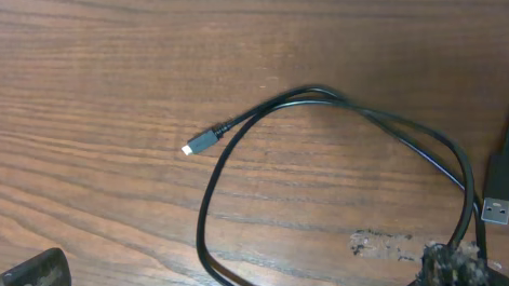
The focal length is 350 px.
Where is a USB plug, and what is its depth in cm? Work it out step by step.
Location: (503, 181)
Opposite edges: (495, 222), (507, 154)
Apparent size = sqrt((507 - 495)**2 + (222 - 154)**2) = 69 px
Actual size ~ 3.9 cm
Distance = focal length * actual size / apparent size = 350 * 3.9 / 69 = 19.8 cm
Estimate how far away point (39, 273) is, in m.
0.079
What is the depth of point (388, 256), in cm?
21.1
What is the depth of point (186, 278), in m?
0.244
